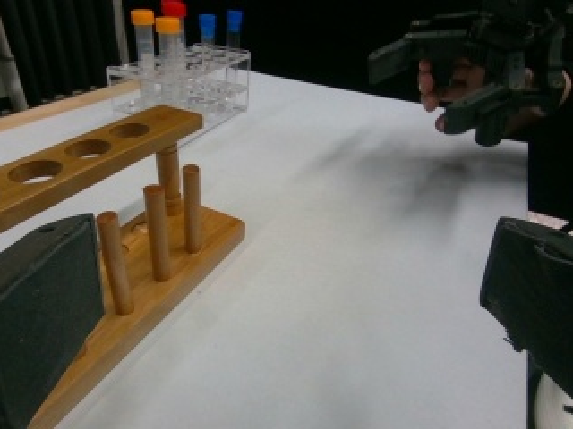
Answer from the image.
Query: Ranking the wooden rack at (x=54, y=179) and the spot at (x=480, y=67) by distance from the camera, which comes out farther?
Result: The spot at (x=480, y=67)
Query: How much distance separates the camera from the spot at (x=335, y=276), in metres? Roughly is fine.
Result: 0.26 m
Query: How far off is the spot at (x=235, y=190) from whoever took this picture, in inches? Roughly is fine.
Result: 13 in
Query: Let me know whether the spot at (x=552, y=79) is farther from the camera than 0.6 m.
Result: No
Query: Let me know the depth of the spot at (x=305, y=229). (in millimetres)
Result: 295 mm
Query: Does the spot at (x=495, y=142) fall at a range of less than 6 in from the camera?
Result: No
